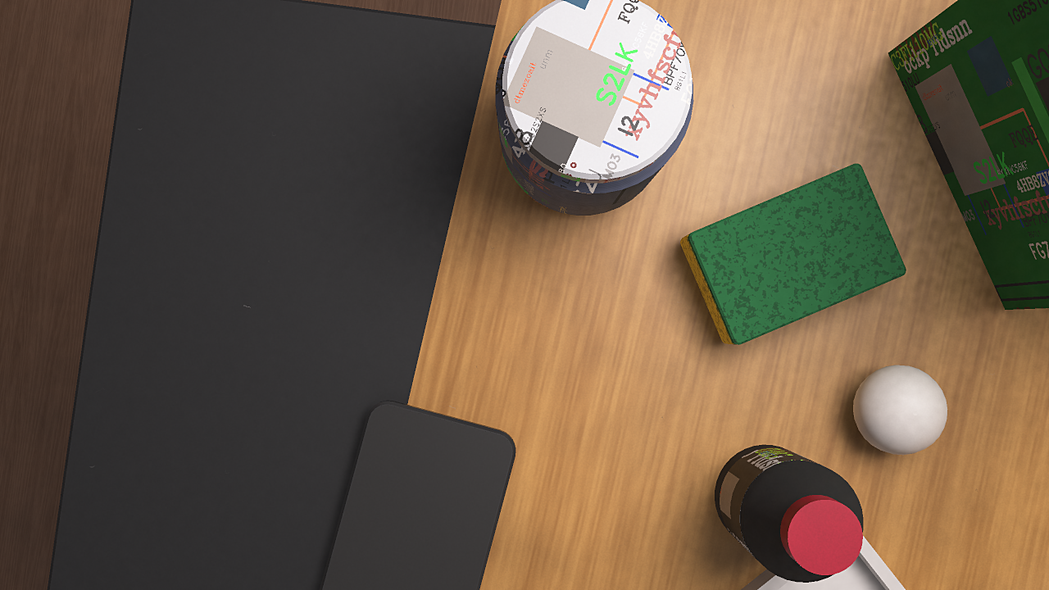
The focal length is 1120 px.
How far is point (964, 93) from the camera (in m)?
0.501
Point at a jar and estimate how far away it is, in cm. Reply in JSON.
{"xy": [592, 102], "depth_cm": 44.4}
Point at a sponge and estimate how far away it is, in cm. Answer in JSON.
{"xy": [792, 256], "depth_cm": 52.6}
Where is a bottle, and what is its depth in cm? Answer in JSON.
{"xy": [790, 513], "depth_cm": 45.2}
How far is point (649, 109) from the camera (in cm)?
44.4
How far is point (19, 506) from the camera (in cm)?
146.7
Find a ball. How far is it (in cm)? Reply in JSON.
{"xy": [900, 410], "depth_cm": 51.5}
